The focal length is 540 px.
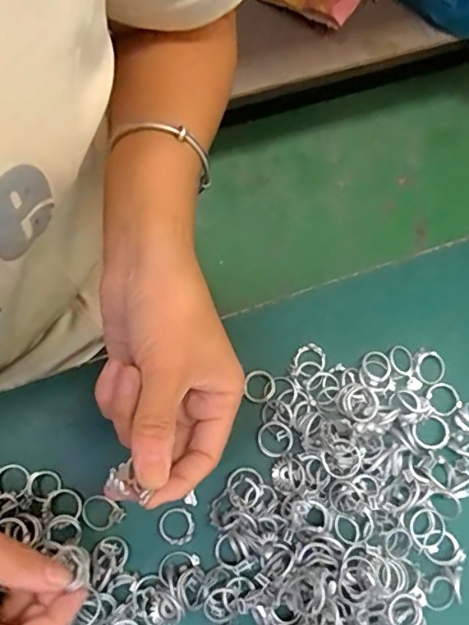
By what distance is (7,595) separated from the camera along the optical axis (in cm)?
25.7

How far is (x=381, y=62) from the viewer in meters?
1.057

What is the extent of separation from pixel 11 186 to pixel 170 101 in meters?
0.137

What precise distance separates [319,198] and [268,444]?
3.092ft

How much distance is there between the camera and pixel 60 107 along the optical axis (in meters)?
0.227

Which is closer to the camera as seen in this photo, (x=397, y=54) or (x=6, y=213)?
(x=6, y=213)

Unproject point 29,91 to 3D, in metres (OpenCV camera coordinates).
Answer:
(-0.077, -0.083, 0.207)

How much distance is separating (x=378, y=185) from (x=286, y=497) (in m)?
0.998

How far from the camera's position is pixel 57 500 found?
0.316 metres

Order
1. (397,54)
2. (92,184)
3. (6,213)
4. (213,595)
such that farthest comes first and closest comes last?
(397,54)
(92,184)
(213,595)
(6,213)

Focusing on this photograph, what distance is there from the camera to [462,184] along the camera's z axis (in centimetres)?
115.8

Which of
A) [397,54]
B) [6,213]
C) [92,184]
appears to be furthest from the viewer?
[397,54]

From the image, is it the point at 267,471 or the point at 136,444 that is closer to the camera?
the point at 136,444

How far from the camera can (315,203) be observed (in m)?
1.194

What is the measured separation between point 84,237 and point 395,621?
30.3 cm

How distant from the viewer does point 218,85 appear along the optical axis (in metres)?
0.334

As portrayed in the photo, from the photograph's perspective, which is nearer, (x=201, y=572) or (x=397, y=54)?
(x=201, y=572)

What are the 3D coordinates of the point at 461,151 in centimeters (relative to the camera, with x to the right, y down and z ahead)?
(49.4, -35.1, 116.5)

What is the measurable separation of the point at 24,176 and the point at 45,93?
33mm

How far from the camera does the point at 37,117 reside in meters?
0.216

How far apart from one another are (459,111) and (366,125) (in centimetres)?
20.3

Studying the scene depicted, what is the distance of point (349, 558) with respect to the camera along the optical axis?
29.7 centimetres

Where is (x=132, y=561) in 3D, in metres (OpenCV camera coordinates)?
(-0.059, 0.145, 0.308)
